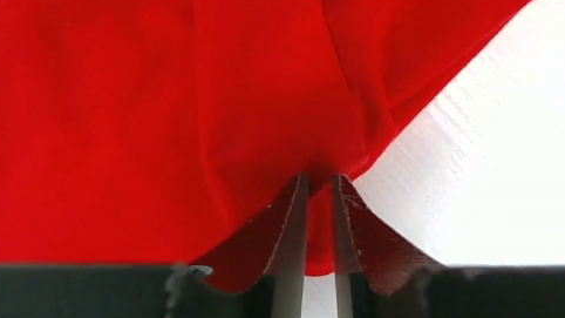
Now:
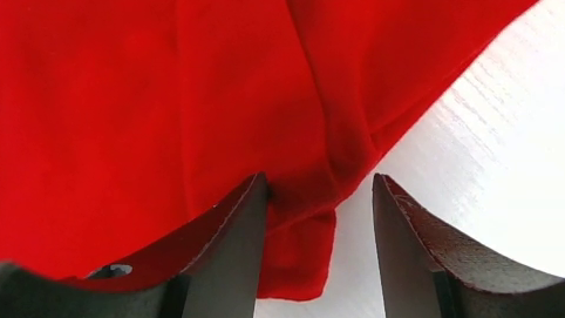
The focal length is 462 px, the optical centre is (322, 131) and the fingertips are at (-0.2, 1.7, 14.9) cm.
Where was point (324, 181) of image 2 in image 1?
[347, 157]
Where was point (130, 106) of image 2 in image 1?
[144, 80]
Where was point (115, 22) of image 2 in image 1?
out of view
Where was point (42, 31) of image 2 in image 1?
[58, 1]
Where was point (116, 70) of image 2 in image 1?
[131, 43]
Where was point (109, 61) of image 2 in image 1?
[124, 33]
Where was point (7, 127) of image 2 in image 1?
[18, 101]
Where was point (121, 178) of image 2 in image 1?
[133, 156]
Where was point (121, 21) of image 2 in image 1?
out of view
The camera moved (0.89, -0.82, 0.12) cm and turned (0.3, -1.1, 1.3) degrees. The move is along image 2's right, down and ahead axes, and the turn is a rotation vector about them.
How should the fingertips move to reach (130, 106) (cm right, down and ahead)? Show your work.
Same point in image 1: (144, 80)
Lens distortion: small
Corrected for the turn = (144, 80) rotated by (-0.3, 1.1, -1.3) degrees = (153, 87)
Disparity in x = 153 - 130 = 23 px
Pixels from centre = 153 - 322 = -169 px
Depth = (focal length * move right - pixels from centre * move ahead) / disparity = (462 * 0.89 - (-169) * 0.12) / 23 = (411.18 - (-20.28)) / 23 = 431.46 / 23 = 18.8 cm
Right of the camera = (x - centre x) * depth / focal length = (130 - 322) * 18.8 / 462 = -7.8 cm
Down from the camera = (y - centre y) * depth / focal length = (106 - 131) * 18.8 / 462 = -1.0 cm
From the fingertips = (right, down, depth) - fingertips = (-7.8, -1.0, 18.8) - (-0.2, 1.7, 14.9) = (-7.6, -2.7, 3.9) cm
Between the fingers? no
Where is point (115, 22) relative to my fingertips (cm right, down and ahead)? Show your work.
Same point in image 1: out of view, so can't triangulate
Depth ≈ 17.3 cm
Right of the camera = (x - centre x) * depth / focal length = (115 - 322) * 17.3 / 462 = -7.8 cm
Down from the camera = (y - centre y) * depth / focal length = (22 - 131) * 17.3 / 462 = -4.1 cm
From the fingertips = (right, down, depth) - fingertips = (-7.8, -4.1, 17.3) - (-0.2, 1.7, 14.9) = (-7.6, -5.8, 2.4) cm
Between the fingers? no
